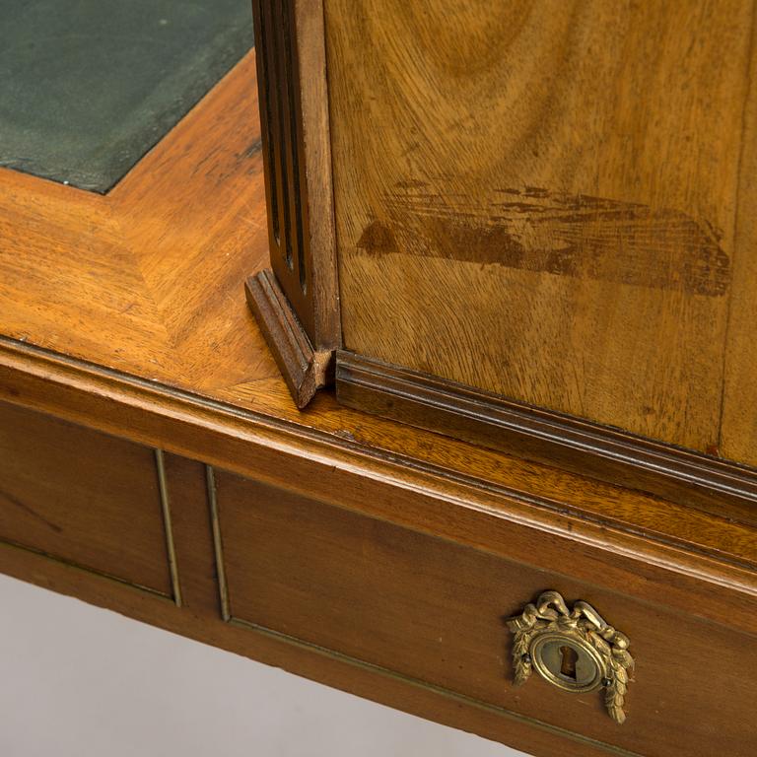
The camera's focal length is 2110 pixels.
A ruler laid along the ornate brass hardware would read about six centimetres.
